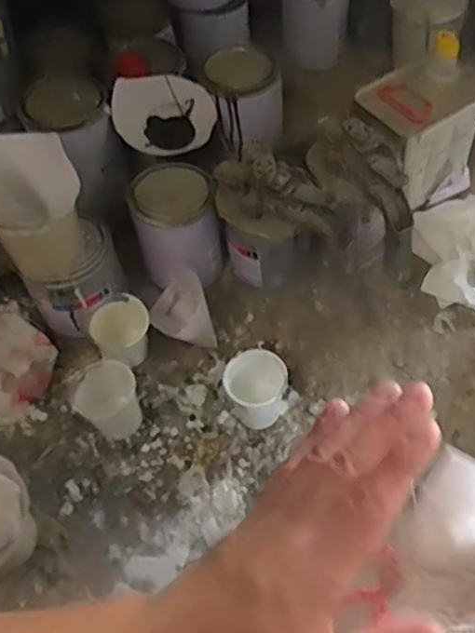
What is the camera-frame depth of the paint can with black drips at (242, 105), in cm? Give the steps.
Edges: (234, 45), (234, 152)
Actual size parallel to the image plane ≈ 14.0 cm
Size in the image = 152 - 45 = 107 px
Focal length ≈ 660 px
Depth = focal length · actual size / size in the image = 660 · 14.0 / 107 = 86.4 cm
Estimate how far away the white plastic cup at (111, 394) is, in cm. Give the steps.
Edges: (108, 359), (109, 439)
Actual size parallel to the image plane ≈ 9.1 cm
Size in the image = √((109 - 108)² + (439 - 359)²) = 80 px
Depth = focal length · actual size / size in the image = 660 · 9.1 / 80 = 75.1 cm
